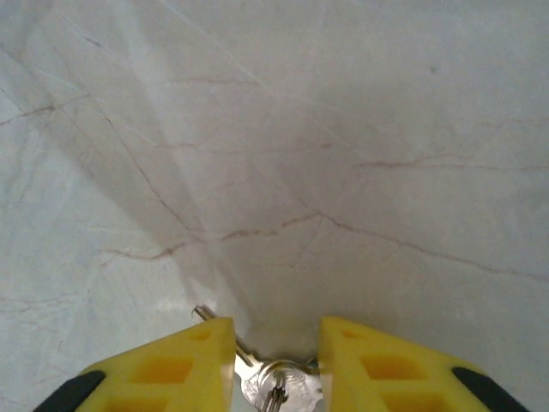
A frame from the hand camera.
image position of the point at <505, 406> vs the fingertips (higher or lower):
lower
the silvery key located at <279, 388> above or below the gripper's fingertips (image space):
below
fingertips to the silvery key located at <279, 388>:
2.0 cm
